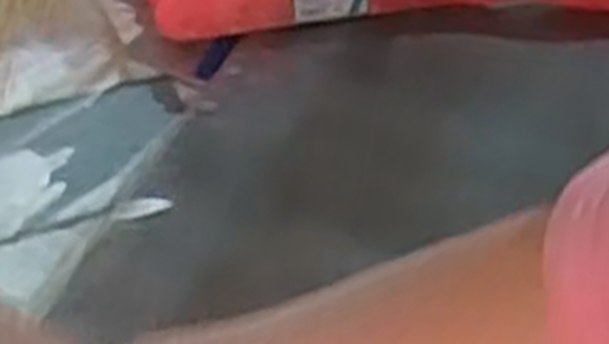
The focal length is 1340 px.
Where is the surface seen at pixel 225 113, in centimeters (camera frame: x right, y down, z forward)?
(-3.9, -2.9, 66.5)

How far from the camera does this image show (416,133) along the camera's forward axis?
2.084ft

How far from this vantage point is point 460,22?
698 mm

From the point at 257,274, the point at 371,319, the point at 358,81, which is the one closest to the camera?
the point at 371,319

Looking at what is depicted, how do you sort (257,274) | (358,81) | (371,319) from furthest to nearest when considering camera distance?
(358,81) > (257,274) > (371,319)

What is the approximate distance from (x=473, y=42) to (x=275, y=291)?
0.17 meters

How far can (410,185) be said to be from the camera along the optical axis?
2.032 ft

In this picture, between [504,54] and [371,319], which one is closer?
[371,319]

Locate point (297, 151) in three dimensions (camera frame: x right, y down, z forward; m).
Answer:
(-0.003, -0.010, 0.642)

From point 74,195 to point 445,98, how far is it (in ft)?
0.62

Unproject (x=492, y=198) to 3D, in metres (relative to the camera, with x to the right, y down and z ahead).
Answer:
(0.085, 0.012, 0.609)

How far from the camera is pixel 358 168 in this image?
0.63m

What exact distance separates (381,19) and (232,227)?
0.15m

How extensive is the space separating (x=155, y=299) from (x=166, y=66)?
16.4 cm

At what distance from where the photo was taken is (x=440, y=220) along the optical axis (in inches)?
23.91

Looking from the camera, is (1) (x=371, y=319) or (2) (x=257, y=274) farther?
(2) (x=257, y=274)

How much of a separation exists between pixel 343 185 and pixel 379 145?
0.095 feet

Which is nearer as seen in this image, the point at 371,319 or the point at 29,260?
the point at 371,319

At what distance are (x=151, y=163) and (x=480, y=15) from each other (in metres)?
0.19

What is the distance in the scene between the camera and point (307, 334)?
397mm

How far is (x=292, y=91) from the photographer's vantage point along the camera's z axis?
67.1cm

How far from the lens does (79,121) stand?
0.68 metres

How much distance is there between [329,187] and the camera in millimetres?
625
